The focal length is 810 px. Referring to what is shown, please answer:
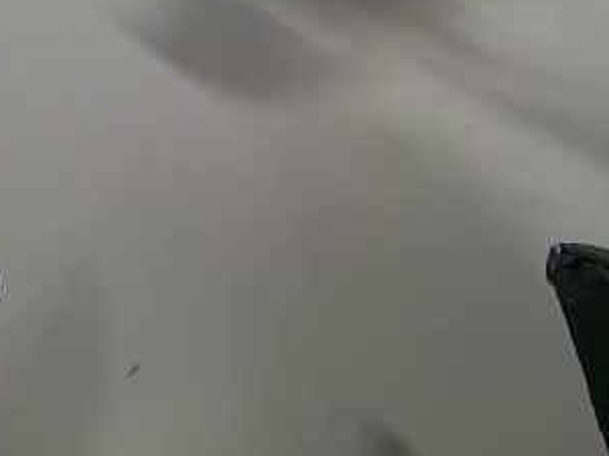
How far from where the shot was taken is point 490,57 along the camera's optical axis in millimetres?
231

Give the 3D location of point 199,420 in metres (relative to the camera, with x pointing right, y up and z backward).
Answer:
(-0.017, -0.032, -0.129)

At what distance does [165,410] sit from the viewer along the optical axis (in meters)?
0.13

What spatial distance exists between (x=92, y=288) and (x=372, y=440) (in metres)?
0.06

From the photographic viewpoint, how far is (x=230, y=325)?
0.473 ft

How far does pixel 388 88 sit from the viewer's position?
0.21 metres

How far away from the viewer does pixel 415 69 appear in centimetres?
21.9

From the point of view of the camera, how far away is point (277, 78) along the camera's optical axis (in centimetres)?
20.5

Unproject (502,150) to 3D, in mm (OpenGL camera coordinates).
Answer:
(47, 19, -201)

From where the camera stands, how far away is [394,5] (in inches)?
9.47

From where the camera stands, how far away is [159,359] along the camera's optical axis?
0.14 metres

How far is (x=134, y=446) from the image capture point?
123 mm

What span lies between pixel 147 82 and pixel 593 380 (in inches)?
5.23

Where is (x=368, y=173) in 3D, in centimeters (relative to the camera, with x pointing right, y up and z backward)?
(1.4, 1.2, -18.5)
